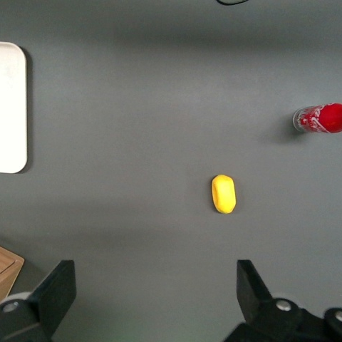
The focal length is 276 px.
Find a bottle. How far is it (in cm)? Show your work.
Pixel: (333, 118)
Endpoints: (333, 103), (333, 132)
Apparent size = 132 - 103 = 29 px
Actual size ≈ 4.8 cm
Depth = focal length × actual size / apparent size = 276 × 4.8 / 29 = 45.7 cm
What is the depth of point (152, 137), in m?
0.581
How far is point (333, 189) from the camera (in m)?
0.597
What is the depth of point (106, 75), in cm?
56.2
